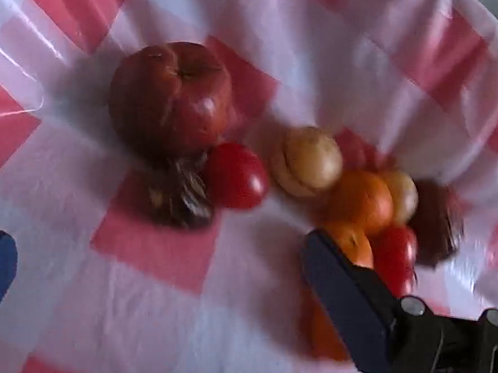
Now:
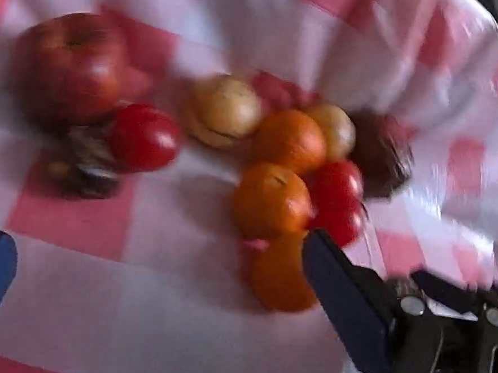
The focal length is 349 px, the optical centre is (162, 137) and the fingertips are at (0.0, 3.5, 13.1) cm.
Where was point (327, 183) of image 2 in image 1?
[388, 246]
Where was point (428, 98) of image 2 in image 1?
[488, 179]
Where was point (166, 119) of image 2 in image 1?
[259, 163]
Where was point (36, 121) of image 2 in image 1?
[131, 142]
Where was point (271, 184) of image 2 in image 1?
[346, 242]
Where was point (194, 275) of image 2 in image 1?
[260, 317]
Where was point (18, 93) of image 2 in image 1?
[115, 109]
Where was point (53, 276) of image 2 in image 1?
[132, 300]
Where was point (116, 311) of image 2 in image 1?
[184, 342]
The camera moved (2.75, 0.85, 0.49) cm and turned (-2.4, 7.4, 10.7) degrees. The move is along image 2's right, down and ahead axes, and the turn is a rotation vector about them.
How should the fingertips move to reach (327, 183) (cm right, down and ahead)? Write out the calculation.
Match in image 1: (388, 246)
Lens distortion: too large to triangulate
Depth ~ 19.2 cm
Right of the camera ~ 9.9 cm
Down from the camera ~ 2.8 cm
From the fingertips = (right, down, depth) - fingertips = (9.9, 2.8, 19.2) - (0.0, 3.5, 13.1) = (9.9, -0.7, 6.1) cm
Between the fingers? no
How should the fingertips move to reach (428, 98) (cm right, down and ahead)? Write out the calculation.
Match in image 1: (488, 179)
Lens distortion: too large to triangulate
Depth ~ 21.5 cm
Right of the camera ~ 21.0 cm
Down from the camera ~ -3.1 cm
From the fingertips = (right, down, depth) - fingertips = (21.0, -3.1, 21.5) - (0.0, 3.5, 13.1) = (21.0, -6.6, 8.4) cm
Between the fingers? no
